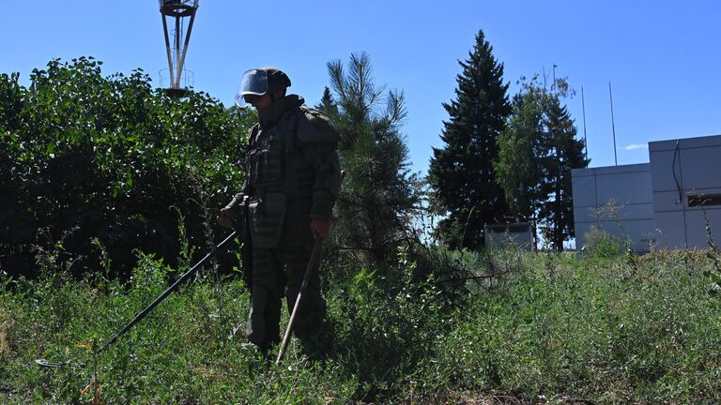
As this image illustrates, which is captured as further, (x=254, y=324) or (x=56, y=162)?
(x=56, y=162)

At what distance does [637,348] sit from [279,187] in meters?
2.38

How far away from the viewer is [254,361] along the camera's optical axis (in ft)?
12.6

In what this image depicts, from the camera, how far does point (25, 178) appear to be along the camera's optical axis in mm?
7484

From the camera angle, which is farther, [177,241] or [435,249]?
[177,241]

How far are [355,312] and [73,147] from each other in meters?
4.65

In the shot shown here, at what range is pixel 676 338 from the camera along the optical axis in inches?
159

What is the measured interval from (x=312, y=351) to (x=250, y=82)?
69.3 inches

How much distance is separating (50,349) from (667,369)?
144 inches

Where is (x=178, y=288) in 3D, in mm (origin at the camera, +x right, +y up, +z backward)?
(-1777, -840, -6727)

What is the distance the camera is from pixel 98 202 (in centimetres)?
804

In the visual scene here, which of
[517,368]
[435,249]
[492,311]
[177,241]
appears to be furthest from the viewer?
[177,241]

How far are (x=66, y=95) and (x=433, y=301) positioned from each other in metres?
5.22

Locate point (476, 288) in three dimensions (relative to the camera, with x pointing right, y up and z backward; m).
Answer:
(1.15, -0.85, -6.81)

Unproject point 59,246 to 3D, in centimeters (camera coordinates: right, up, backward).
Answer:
(-264, -38, -603)

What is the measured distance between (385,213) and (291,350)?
3.34 m

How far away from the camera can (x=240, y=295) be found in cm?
595

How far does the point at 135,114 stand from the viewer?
8.79 m

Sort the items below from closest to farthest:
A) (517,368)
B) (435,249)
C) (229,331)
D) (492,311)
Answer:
(517,368), (229,331), (492,311), (435,249)

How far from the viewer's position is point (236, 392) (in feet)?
11.2

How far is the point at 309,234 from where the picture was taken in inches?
175

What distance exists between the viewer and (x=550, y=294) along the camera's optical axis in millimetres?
5883

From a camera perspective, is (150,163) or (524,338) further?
(150,163)
